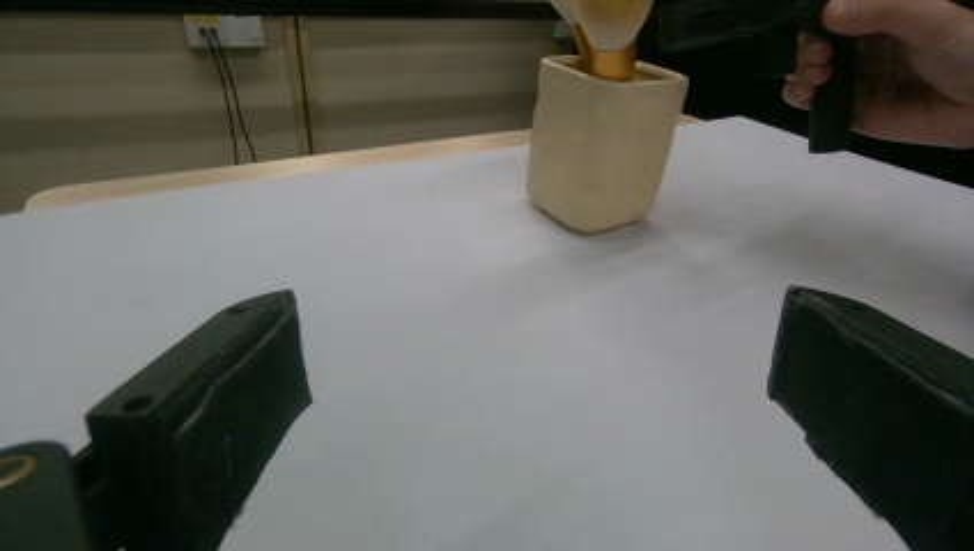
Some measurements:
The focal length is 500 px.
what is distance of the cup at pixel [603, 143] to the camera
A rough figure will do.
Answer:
roughly 320 mm
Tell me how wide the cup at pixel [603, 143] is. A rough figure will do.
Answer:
roughly 99 mm
